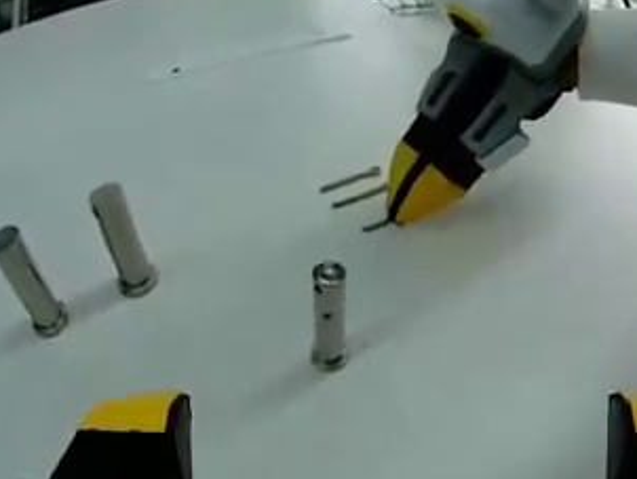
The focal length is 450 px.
The estimated depth of the point at (406, 72) from the camera is 49 cm.
The distance between the camera and the point at (161, 72) comes out to 49 cm.
Weighing the point at (574, 363) against the point at (243, 184) for camera distance, the nearer is the point at (574, 363).
The vector from the point at (247, 349) to the point at (161, 72) has a length of 39 cm.
From the lens, the point at (300, 372) is about 21 cm away.
